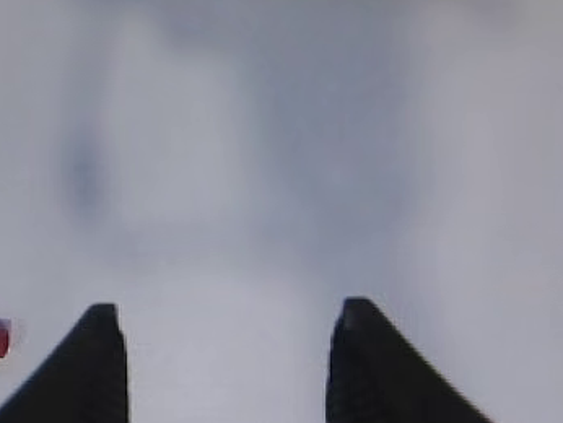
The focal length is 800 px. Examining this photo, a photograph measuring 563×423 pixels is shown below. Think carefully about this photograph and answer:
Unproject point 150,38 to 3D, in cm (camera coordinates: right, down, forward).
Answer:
(-5.7, -7.6, 34.3)

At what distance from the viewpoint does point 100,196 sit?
1.139 ft

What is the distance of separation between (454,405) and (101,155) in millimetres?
277

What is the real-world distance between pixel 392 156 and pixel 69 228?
0.146 m

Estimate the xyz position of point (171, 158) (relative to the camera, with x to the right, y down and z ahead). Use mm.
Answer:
(-48, -23, 348)

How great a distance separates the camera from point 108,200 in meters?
0.348

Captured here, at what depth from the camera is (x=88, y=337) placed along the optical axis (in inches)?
4.05

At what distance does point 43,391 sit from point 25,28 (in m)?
0.280

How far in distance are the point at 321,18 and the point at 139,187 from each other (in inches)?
4.31

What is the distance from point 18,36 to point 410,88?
0.569 ft

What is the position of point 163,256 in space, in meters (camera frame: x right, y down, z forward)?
(-0.052, 0.020, 0.351)

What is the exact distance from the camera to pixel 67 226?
1.139ft

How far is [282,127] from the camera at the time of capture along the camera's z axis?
1.150ft

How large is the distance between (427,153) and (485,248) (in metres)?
0.049

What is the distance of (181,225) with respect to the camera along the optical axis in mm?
351

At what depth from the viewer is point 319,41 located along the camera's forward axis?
348 mm

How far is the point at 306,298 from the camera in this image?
0.358 meters

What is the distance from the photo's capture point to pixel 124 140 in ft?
1.135
